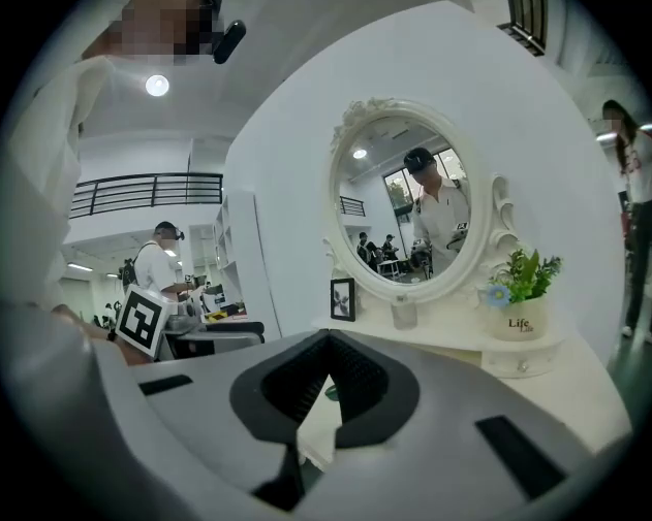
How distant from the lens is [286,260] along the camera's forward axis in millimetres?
1074

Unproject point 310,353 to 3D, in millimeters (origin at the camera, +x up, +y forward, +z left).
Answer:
(-55, 84, 9)

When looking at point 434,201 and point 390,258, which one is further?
point 390,258

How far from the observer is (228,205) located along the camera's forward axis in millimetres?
1273

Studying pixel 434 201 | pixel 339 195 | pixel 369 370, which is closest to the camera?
pixel 369 370

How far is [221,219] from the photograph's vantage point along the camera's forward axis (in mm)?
1593

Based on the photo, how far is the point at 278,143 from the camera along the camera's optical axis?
984mm

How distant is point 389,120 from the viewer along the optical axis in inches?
15.80

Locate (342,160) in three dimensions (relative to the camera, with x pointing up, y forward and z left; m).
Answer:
(0.412, 0.570, -0.067)

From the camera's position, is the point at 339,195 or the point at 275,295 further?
the point at 275,295

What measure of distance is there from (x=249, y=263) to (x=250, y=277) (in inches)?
4.80

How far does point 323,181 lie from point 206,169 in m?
4.79

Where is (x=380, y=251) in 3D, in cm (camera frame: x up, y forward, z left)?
(3.3, 53.7, -19.6)

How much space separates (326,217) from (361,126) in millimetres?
387

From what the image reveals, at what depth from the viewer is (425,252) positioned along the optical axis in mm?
422

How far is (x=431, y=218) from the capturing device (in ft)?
1.30

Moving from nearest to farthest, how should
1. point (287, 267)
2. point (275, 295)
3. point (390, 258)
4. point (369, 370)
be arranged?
point (369, 370) < point (390, 258) < point (287, 267) < point (275, 295)

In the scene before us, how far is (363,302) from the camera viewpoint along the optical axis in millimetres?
573

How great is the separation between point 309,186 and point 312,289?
1.852 feet

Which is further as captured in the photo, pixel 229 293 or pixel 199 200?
pixel 199 200

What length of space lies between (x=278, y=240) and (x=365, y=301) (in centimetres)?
82.2

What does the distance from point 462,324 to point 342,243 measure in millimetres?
478

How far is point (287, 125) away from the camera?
0.87 meters
